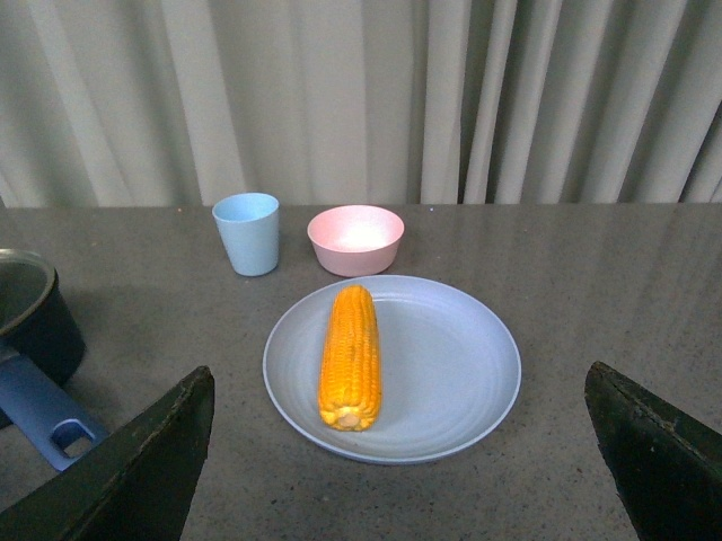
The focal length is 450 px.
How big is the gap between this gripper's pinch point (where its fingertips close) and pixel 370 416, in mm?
253

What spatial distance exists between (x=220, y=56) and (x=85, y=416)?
488 millimetres

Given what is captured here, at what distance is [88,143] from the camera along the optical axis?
65.7 centimetres

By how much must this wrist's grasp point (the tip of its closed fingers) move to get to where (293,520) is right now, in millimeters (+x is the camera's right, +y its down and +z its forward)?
(-53, 143, 201)

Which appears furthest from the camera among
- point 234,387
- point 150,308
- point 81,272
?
point 81,272

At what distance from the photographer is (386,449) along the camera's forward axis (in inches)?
13.35

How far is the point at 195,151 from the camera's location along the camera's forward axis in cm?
66.3

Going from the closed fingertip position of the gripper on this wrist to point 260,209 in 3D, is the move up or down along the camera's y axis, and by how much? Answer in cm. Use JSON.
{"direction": "up", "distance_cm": 10.4}

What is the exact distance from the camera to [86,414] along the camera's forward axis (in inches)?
10.47

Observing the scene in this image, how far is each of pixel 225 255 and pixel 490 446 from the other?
0.40 metres

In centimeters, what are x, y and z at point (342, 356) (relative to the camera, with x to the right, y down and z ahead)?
(-1.5, 6.5, 36.3)

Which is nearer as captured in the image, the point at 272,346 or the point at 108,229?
the point at 272,346

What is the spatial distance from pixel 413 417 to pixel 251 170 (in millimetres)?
476

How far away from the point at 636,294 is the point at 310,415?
394mm

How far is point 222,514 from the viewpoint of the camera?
305 mm

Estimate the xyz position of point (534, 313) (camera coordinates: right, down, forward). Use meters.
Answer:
(0.185, 0.041, 0.479)

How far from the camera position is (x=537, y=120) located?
0.64m

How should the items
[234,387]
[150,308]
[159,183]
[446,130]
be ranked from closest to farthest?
[234,387]
[150,308]
[446,130]
[159,183]

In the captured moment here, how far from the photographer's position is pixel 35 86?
25.23 inches

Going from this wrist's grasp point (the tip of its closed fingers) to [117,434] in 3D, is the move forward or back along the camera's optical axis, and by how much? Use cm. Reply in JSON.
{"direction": "back", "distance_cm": 2.5}

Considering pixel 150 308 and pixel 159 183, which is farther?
pixel 159 183

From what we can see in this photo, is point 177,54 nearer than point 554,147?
Yes

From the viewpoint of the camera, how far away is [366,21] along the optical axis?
0.55 meters

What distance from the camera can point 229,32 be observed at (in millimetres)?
577

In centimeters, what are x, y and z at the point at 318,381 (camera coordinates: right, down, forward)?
(-3.7, 9.3, 39.3)

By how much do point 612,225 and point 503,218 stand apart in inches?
5.98

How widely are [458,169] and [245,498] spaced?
53.5 centimetres
